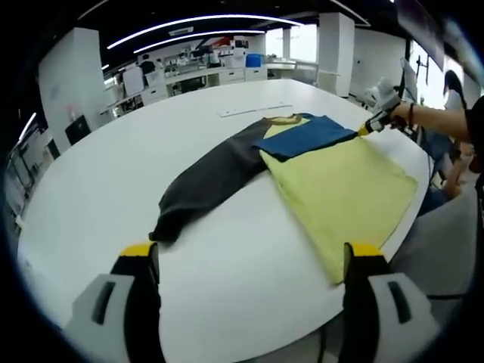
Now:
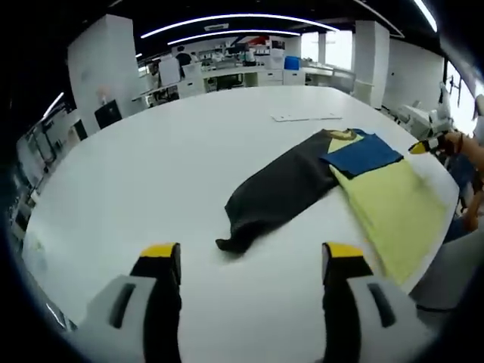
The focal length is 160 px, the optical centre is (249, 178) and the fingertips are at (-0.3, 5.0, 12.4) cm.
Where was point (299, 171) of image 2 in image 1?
[227, 159]
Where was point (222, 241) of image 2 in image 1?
[152, 234]
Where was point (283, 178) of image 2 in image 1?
[212, 168]
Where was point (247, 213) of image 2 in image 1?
[173, 205]
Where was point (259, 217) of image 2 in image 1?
[184, 207]
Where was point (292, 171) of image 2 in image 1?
[219, 160]
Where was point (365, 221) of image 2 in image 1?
[294, 202]
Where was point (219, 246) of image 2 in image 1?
[151, 238]
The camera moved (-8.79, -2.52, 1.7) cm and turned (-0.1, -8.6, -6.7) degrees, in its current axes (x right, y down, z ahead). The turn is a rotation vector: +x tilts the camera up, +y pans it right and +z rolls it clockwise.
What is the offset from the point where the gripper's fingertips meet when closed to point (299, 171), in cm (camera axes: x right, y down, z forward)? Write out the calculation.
Same point in image 1: (227, 159)
Lens distortion: small
Corrected for the turn = (227, 159) rotated by (0.1, 8.6, 6.7) degrees = (253, 158)
Parallax in x = 253 - 299 = -46 px
Pixels from centre = 253 - 249 = 4 px
Depth = (focal length * move right - pixels from centre * move ahead) / parallax = (160 * (-8.79) - 4 * 1.7) / (-46) = (-1406.4 - 6.8) / (-46) = -1413.2 / (-46) = 30.7 cm
Right of the camera ≈ 10.1 cm
Down from the camera ≈ -1.4 cm
From the fingertips = (right, down, depth) - fingertips = (10.1, -1.4, 30.7) - (-0.3, 5.0, 12.4) = (10.4, -6.4, 18.3) cm
Between the fingers? no
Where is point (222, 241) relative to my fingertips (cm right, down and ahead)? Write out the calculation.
Same point in image 1: (152, 234)
Lens distortion: too large to triangulate
Depth ≈ 20.4 cm
Right of the camera ≈ -3.6 cm
Down from the camera ≈ 8.6 cm
From the fingertips = (right, down, depth) - fingertips = (-3.6, 8.6, 20.4) - (-0.3, 5.0, 12.4) = (-3.3, 3.6, 8.0) cm
Between the fingers? no
